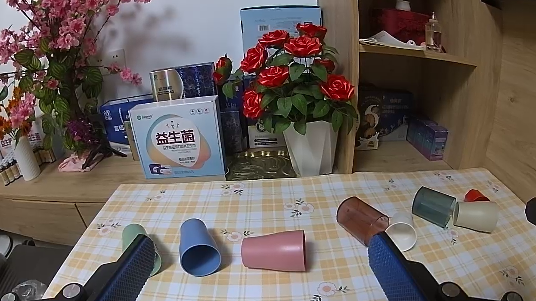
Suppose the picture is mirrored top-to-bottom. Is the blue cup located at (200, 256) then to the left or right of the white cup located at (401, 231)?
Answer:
Left
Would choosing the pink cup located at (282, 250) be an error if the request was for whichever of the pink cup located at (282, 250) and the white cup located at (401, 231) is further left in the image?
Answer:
No
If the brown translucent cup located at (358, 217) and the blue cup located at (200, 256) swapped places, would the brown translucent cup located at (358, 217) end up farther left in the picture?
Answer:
Yes
